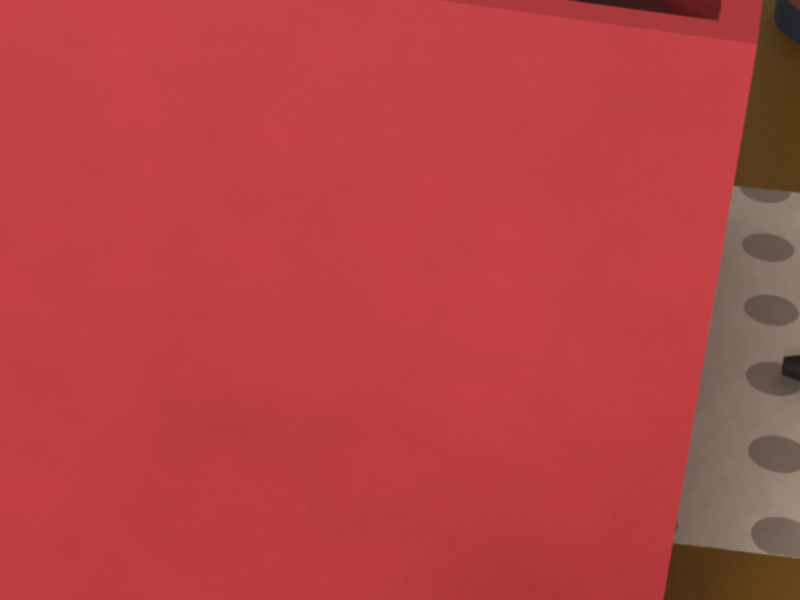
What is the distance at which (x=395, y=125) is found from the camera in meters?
0.452

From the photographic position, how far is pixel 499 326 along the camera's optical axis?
475 millimetres

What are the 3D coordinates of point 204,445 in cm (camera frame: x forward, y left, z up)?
(50.9, 4.6, -3.4)

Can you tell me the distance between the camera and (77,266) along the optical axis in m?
0.488

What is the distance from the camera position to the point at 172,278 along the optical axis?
48.5 cm

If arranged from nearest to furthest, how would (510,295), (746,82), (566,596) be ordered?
1. (746,82)
2. (510,295)
3. (566,596)

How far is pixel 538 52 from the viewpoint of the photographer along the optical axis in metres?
0.437

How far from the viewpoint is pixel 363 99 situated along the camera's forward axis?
45.0 centimetres

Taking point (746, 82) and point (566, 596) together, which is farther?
point (566, 596)

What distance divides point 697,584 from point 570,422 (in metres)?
0.158

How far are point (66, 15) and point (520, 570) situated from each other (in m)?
0.169

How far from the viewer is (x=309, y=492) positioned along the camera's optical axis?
51.1 cm

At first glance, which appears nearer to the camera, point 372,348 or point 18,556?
point 372,348

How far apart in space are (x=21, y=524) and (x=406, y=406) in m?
0.109

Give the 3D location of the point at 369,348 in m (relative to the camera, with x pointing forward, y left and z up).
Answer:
(0.485, 0.007, -0.011)

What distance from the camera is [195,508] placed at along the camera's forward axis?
521 mm

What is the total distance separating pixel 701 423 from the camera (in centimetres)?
68.9

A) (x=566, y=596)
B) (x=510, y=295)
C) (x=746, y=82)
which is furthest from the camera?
(x=566, y=596)

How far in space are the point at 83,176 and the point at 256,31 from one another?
0.185 ft

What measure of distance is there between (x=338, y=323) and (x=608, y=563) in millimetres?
87

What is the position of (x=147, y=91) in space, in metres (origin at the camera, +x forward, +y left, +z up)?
(0.459, 0.054, 0.044)

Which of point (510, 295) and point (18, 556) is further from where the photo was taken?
point (18, 556)

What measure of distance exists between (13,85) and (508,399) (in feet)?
0.423
